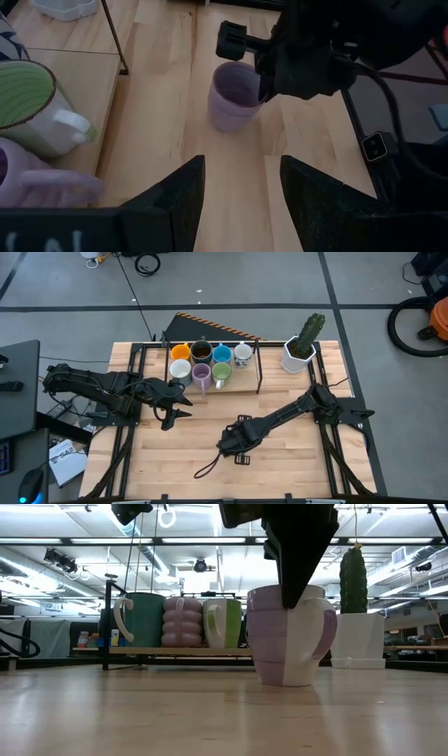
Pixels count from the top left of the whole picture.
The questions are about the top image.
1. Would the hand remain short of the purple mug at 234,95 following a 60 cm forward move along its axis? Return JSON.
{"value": false}
